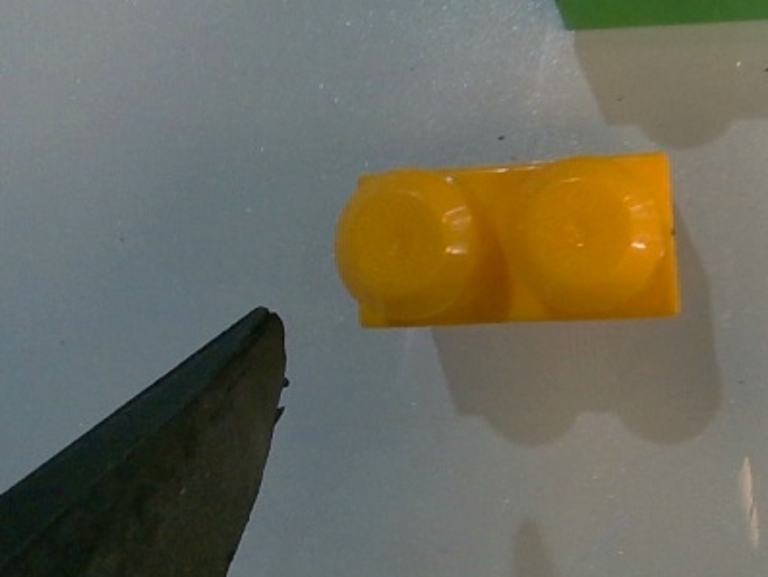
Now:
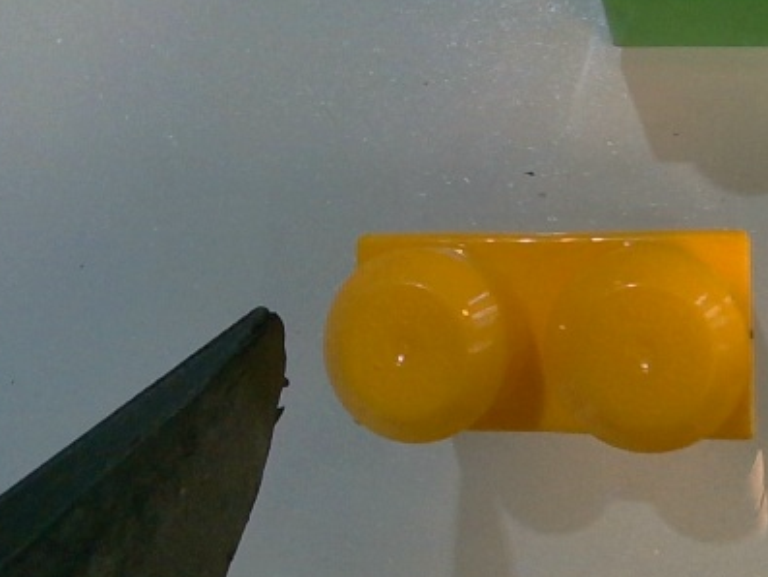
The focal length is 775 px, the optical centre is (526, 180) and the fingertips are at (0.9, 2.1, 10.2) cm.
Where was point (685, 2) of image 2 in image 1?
out of view
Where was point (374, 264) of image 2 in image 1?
[372, 184]
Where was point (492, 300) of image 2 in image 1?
[467, 212]
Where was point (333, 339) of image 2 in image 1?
[342, 239]
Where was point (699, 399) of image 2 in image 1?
[623, 262]
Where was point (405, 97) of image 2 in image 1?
[398, 81]
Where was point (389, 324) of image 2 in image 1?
[385, 223]
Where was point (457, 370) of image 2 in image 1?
[439, 256]
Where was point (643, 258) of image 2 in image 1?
[582, 166]
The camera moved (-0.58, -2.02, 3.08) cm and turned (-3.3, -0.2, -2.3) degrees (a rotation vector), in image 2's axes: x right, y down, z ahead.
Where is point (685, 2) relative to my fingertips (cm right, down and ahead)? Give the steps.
Same point in image 1: out of view, so can't triangulate
Depth by eye ≈ 12.6 cm
Right of the camera = (x - centre x) * depth / focal length = (685 - 526) * 12.6 / 775 = 2.6 cm
Down from the camera = (y - centre y) * depth / focal length = (2 - 180) * 12.6 / 775 = -2.9 cm
From the fingertips = (right, down, depth) - fingertips = (2.6, -2.9, 12.6) - (0.9, 2.1, 10.2) = (1.7, -5.0, 2.4) cm
If I closed now, would that point be between the fingertips? no
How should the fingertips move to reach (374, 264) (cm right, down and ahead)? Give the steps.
Same point in image 1: (372, 184)
Lens distortion: small
Without the rotation = (372, 184) rotated by (3.3, 0.2, 2.3) degrees = (375, 133)
Shift in y = 133 - 264 = -131 px
Pixels from centre = 133 - 180 = -47 px
Depth = (focal length * move down - pixels from centre * move ahead) / shift = (775 * (-2.02) - (-47) * 3.08) / (-131) = (-1565.5 - (-144.76)) / (-131) = -1420.74 / (-131) = 10.8 cm
Right of the camera = (x - centre x) * depth / focal length = (374 - 526) * 10.8 / 775 = -2.1 cm
Down from the camera = (y - centre y) * depth / focal length = (264 - 180) * 10.8 / 775 = 1.2 cm
From the fingertips = (right, down, depth) - fingertips = (-2.1, 1.2, 10.8) - (0.9, 2.1, 10.2) = (-3.0, -0.9, 0.6) cm
If I closed now, would that point be between the fingertips? maybe
